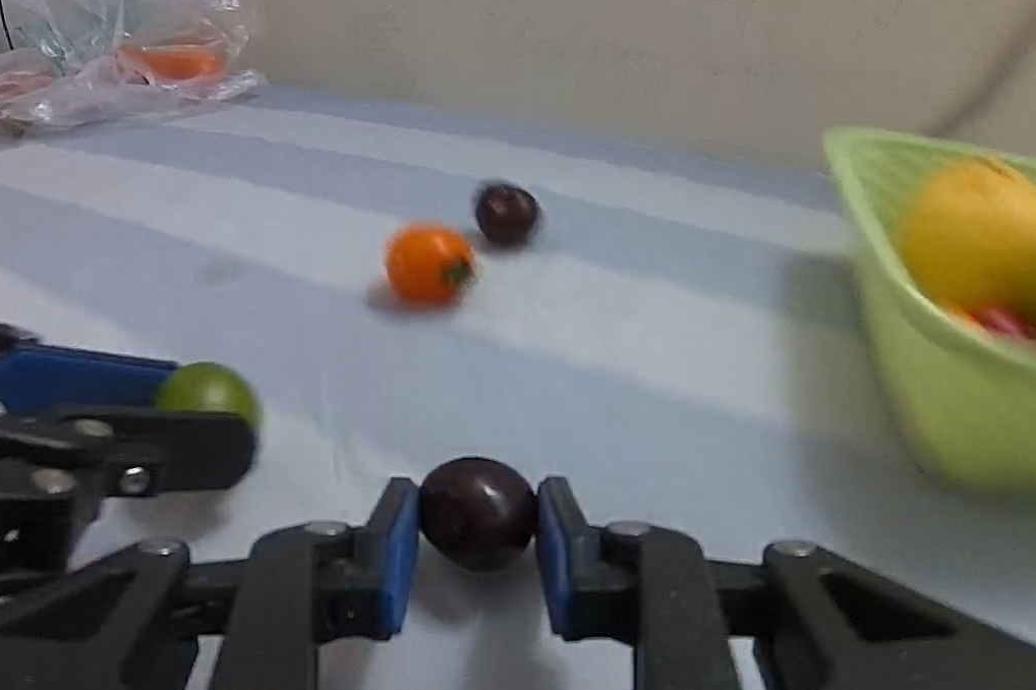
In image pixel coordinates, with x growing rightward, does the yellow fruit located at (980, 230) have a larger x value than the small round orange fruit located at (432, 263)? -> yes
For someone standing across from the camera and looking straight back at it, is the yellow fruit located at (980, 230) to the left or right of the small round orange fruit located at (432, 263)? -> left
